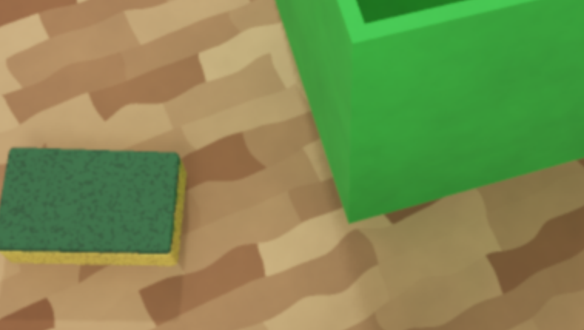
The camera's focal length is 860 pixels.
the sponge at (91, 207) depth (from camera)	55.7 centimetres
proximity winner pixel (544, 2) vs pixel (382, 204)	pixel (544, 2)
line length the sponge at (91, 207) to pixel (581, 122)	31.0 centimetres
